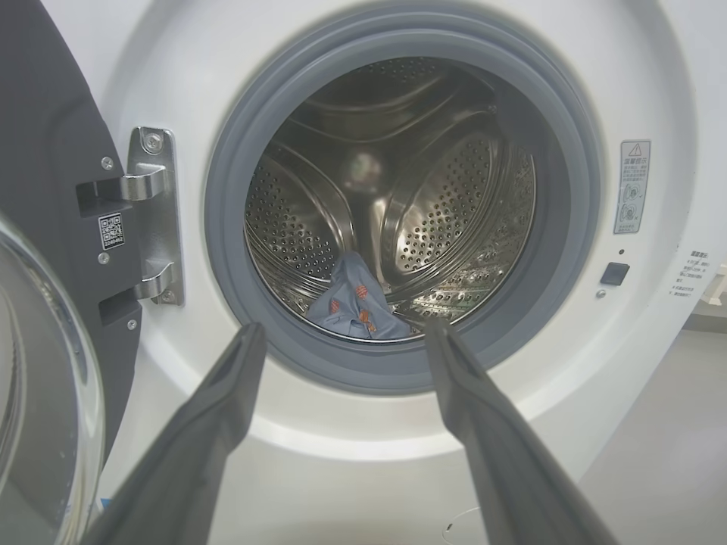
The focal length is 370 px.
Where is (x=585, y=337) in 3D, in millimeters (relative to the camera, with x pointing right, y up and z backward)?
(211, -63, -358)

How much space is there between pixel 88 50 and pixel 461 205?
52.7 cm

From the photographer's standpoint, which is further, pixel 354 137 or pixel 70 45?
pixel 354 137

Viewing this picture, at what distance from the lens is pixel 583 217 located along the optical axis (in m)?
0.30

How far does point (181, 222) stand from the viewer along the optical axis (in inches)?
9.98

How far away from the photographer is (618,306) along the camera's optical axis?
345 millimetres

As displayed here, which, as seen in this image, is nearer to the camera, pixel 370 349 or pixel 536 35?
pixel 536 35

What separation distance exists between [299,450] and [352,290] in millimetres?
189

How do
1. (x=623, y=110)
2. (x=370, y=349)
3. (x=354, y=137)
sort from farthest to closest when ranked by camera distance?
1. (x=354, y=137)
2. (x=370, y=349)
3. (x=623, y=110)

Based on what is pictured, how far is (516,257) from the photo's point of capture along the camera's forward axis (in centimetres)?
37.8

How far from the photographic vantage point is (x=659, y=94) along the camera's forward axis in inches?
10.17

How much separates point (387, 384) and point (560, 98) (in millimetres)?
275

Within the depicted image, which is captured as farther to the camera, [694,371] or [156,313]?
[694,371]

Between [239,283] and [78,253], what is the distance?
0.12 meters

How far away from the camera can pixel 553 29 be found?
23.2 cm

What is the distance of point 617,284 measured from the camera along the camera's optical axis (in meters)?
0.34

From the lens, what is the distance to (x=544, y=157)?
0.994 ft

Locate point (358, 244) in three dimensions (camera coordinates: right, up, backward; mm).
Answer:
(-10, 45, -628)

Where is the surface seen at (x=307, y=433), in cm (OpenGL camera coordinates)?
(-5.6, -16.1, -36.9)

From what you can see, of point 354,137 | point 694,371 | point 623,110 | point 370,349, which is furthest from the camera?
point 694,371

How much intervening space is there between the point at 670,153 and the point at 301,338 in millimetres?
337

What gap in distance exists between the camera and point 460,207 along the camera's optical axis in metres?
0.62

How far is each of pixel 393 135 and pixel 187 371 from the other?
418 millimetres
